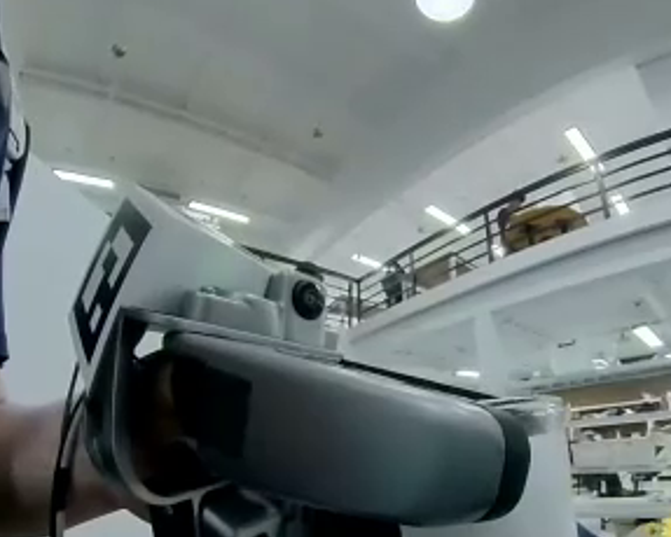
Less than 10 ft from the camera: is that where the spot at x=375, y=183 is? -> no
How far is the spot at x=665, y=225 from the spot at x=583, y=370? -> 4.6 ft
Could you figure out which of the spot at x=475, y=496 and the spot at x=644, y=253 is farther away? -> the spot at x=644, y=253
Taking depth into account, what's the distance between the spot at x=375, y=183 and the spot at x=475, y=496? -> 20.2 ft
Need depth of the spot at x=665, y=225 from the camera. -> 6.6 ft
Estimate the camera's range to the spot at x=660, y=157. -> 7.9 ft
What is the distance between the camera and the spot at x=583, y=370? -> 7.8 ft
